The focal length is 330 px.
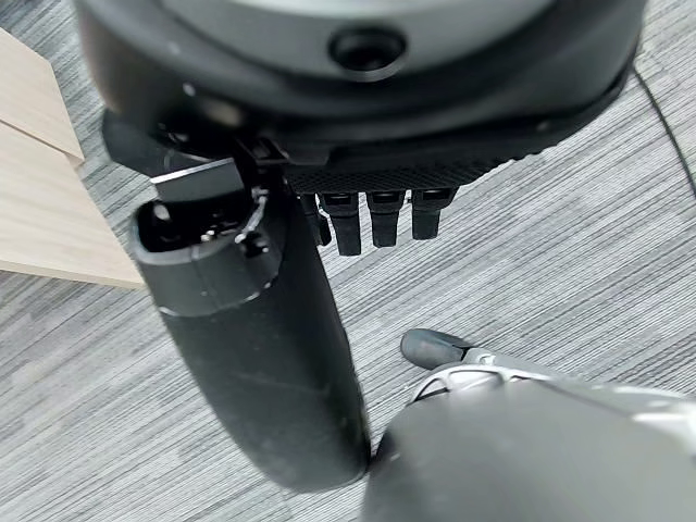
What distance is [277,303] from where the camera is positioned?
0.061 m

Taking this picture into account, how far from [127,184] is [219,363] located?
85.2 cm

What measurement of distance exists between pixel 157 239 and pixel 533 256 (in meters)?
0.618

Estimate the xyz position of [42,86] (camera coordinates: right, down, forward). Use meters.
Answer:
(-0.732, -0.446, 0.789)

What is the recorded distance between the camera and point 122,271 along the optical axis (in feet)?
2.085

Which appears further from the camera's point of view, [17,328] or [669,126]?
[17,328]

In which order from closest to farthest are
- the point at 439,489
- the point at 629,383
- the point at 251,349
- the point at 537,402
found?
the point at 251,349 < the point at 439,489 < the point at 537,402 < the point at 629,383

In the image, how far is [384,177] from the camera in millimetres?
71

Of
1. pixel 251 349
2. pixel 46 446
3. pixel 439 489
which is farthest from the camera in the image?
pixel 46 446

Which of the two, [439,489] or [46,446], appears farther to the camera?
[46,446]

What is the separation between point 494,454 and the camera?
101 mm

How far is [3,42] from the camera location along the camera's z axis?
0.744 metres

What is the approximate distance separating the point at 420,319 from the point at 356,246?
0.464 m

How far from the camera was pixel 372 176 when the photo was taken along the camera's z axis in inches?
2.76

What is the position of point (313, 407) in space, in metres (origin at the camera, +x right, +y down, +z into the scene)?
(-0.008, 0.031, 0.077)

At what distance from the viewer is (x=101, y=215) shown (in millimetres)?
700

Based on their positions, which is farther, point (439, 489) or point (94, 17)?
point (439, 489)

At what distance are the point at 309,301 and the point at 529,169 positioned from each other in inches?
25.14

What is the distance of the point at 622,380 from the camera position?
0.528 meters

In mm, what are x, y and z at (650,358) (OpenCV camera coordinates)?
(481, 138, 521)

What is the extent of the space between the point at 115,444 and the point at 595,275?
3.171ft

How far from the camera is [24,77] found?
0.748 metres

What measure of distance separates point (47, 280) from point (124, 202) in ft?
0.900
